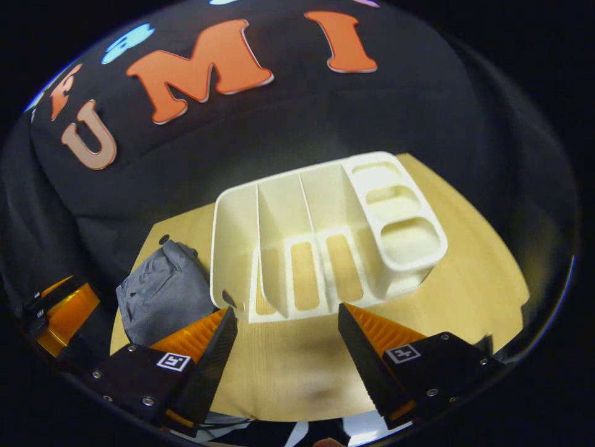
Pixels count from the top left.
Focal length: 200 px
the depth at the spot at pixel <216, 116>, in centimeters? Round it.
42 cm
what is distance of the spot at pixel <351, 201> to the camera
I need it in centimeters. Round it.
34 cm
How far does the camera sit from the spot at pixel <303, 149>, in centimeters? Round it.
56 cm
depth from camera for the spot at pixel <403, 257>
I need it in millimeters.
207 mm
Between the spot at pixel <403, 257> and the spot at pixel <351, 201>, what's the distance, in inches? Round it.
6 in
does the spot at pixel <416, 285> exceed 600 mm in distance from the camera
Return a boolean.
false
